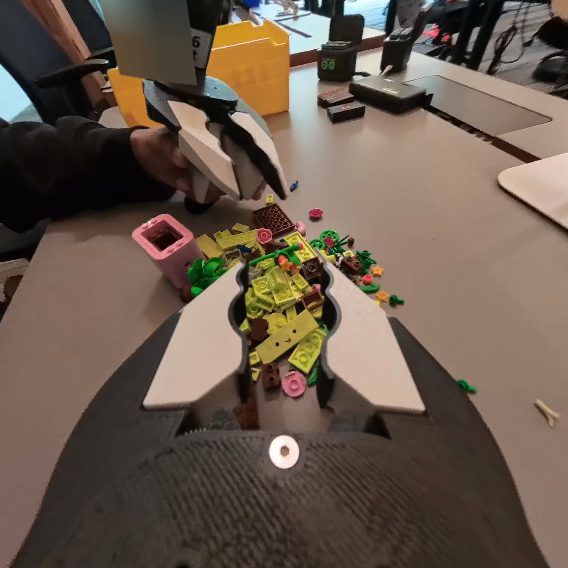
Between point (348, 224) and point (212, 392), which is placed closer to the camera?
point (212, 392)

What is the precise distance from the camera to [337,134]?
0.380 m

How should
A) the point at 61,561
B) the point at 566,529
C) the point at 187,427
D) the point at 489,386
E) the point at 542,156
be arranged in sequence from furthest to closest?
the point at 542,156 → the point at 489,386 → the point at 566,529 → the point at 187,427 → the point at 61,561

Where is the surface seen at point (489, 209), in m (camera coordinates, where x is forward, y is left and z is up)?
(0.244, -0.209, 0.075)

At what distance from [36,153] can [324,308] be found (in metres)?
0.374

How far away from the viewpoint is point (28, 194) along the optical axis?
29.0cm

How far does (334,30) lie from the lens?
50.7cm

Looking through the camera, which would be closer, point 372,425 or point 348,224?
point 372,425

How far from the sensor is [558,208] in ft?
0.752

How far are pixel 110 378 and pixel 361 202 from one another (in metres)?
0.274

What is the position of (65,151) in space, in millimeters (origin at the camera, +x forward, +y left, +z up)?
(275, 245, 149)

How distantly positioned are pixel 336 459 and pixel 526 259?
25.6 centimetres

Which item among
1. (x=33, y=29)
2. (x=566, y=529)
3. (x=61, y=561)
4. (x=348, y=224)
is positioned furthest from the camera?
(x=33, y=29)

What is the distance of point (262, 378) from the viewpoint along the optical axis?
0.164 metres

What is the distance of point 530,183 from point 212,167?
0.323 m

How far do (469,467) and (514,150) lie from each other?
0.414m

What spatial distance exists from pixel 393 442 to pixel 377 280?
0.170 metres

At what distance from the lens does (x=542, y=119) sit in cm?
33.6

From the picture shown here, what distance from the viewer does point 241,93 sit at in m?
0.415

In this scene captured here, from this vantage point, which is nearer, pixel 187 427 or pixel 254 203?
pixel 187 427

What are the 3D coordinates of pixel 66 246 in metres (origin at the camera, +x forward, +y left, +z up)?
(0.289, 0.257, 0.045)

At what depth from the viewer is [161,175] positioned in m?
0.271

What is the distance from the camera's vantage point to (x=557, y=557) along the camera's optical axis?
10.8cm
